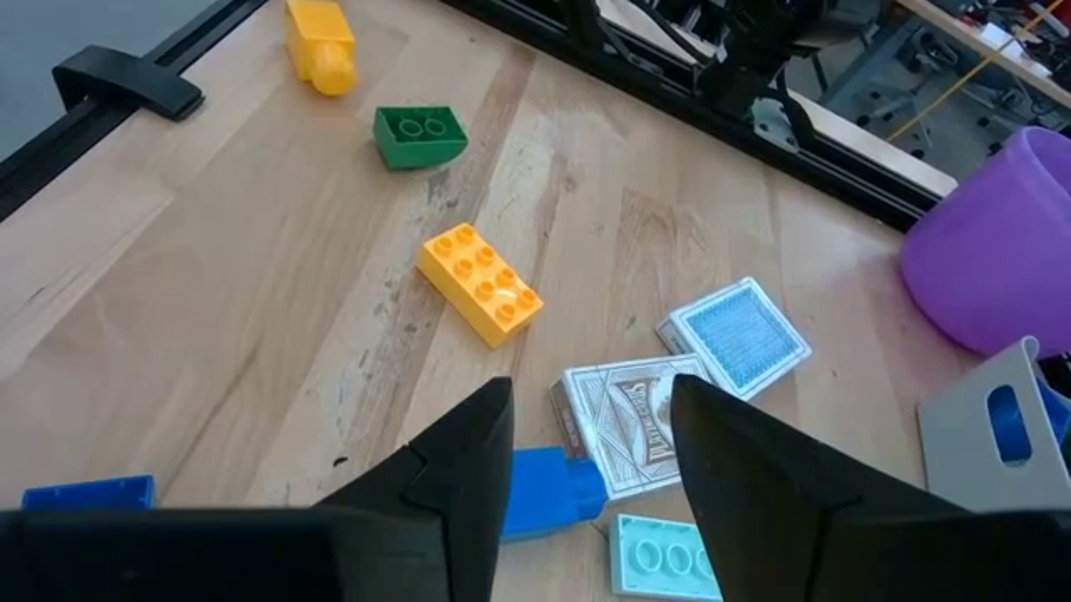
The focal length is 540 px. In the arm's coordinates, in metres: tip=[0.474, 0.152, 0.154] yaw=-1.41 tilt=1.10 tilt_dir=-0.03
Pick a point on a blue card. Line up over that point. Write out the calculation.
Blue card: pixel (737, 338)
Where the gripper would land: (437, 573)
Offset right in the picture ~ 0.162 m
Offset up in the picture ~ 0.142 m
Picture right, in the arm's axes = (cos(yaw), sin(yaw)) = (cos(-1.41), sin(-1.41)) = (0.160, -0.987)
Picture up, in the arm's axes = (-sin(yaw), cos(yaw)) = (0.987, 0.160)
Move = offset right * picture right + offset up * picture up = 0.162 * (0.160, -0.987) + 0.142 * (0.987, 0.160) = (0.166, -0.137) m
New position = tip + move = (0.474, 0.152) + (0.166, -0.137) = (0.640, 0.015) m
Distance to move = sqrt(0.166**2 + (-0.137)**2) = 0.215 m
Lined up to begin with (within 0.02 m)? 0.215 >= 0.02, so no
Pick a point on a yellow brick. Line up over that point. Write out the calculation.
Yellow brick: pixel (481, 286)
Where the gripper would land: (437, 573)
Offset right in the picture ~ -0.001 m
Offset up in the picture ~ 0.125 m
Picture right, in the arm's axes = (cos(yaw), sin(yaw)) = (cos(-1.41), sin(-1.41)) = (0.160, -0.987)
Picture up, in the arm's axes = (-sin(yaw), cos(yaw)) = (0.987, 0.160)
Move = offset right * picture right + offset up * picture up = -0.001 * (0.160, -0.987) + 0.125 * (0.987, 0.160) = (0.123, 0.021) m
New position = tip + move = (0.474, 0.152) + (0.123, 0.021) = (0.597, 0.173) m
Distance to move = sqrt(0.123**2 + 0.021**2) = 0.125 m
Lined up to begin with (within 0.02 m)? 0.125 >= 0.02, so no
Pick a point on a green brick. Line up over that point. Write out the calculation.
Green brick: pixel (419, 136)
Where the gripper would land: (437, 573)
Offset right in the picture ~ -0.049 m
Offset up in the picture ~ 0.223 m
Picture right, in the arm's axes = (cos(yaw), sin(yaw)) = (cos(-1.41), sin(-1.41)) = (0.160, -0.987)
Picture up, in the arm's axes = (-sin(yaw), cos(yaw)) = (0.987, 0.160)
Move = offset right * picture right + offset up * picture up = -0.049 * (0.160, -0.987) + 0.223 * (0.987, 0.160) = (0.212, 0.084) m
New position = tip + move = (0.474, 0.152) + (0.212, 0.084) = (0.686, 0.236) m
Distance to move = sqrt(0.212**2 + 0.084**2) = 0.228 m
Lined up to begin with (within 0.02 m)? 0.228 >= 0.02, so no
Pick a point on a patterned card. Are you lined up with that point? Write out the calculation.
Patterned card: pixel (628, 428)
Where the gripper would land: (437, 573)
Offset right in the picture ~ 0.081 m
Offset up in the picture ~ 0.068 m
Picture right, in the arm's axes = (cos(yaw), sin(yaw)) = (cos(-1.41), sin(-1.41)) = (0.160, -0.987)
Picture up, in the arm's axes = (-sin(yaw), cos(yaw)) = (0.987, 0.160)
Move = offset right * picture right + offset up * picture up = 0.081 * (0.160, -0.987) + 0.068 * (0.987, 0.160) = (0.080, -0.069) m
New position = tip + move = (0.474, 0.152) + (0.080, -0.069) = (0.554, 0.083) m
Distance to move = sqrt(0.080**2 + (-0.069)**2) = 0.106 m
Lined up (within 0.02 m)? 0.106 >= 0.02, so no
